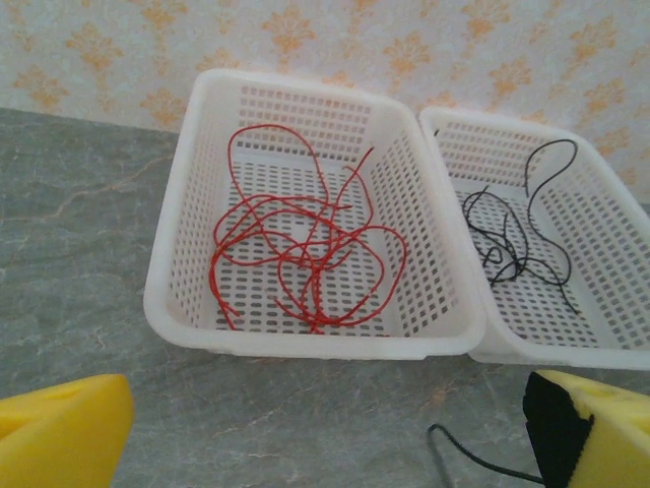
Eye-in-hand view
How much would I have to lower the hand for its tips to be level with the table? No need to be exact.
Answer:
268 mm
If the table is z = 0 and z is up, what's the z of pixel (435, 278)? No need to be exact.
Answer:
78 mm
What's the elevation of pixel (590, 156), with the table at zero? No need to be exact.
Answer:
97 mm
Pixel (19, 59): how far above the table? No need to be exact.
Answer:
66 mm
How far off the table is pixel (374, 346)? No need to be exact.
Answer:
104 mm
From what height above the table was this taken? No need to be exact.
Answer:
361 mm
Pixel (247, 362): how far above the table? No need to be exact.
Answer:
0 mm
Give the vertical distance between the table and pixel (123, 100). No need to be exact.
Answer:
34 mm
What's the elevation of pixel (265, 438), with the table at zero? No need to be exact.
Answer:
0 mm
